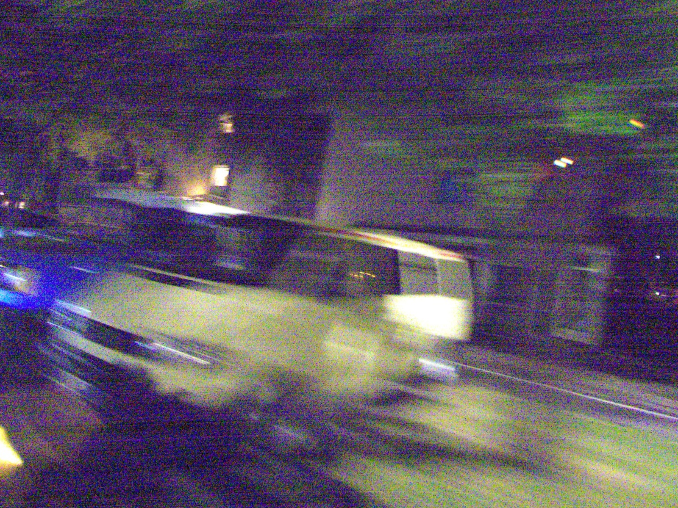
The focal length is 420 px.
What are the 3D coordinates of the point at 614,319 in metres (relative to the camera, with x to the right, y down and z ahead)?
(13.24, 3.02, 19.26)

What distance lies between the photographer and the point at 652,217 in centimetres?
299

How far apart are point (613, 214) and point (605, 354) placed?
10148 mm

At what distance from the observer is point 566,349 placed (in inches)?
114

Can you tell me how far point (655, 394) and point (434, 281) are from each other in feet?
16.6

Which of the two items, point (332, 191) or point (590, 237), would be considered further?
point (332, 191)

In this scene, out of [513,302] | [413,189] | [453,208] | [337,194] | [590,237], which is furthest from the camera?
[337,194]

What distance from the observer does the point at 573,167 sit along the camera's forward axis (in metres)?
2.84

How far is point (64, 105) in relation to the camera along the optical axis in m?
10.6

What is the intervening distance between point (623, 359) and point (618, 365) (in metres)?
1.55

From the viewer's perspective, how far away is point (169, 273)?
3.18 metres

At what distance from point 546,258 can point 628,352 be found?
13.9 metres

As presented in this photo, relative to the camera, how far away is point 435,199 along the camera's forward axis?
15.3 m

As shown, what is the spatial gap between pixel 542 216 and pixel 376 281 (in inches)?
65.3

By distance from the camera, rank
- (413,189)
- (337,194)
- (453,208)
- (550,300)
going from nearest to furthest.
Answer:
1. (550,300)
2. (453,208)
3. (413,189)
4. (337,194)

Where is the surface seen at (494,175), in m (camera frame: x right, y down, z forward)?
(1.87, -0.91, 4.96)

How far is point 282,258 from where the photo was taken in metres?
4.71

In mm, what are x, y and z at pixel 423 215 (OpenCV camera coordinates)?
(3120, -1365, 15382)

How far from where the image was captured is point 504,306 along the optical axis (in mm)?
13813

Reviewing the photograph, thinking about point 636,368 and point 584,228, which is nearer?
point 636,368

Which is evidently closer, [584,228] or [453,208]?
[584,228]

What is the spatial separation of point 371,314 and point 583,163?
2.14 metres

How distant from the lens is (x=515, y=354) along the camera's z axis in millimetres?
10246
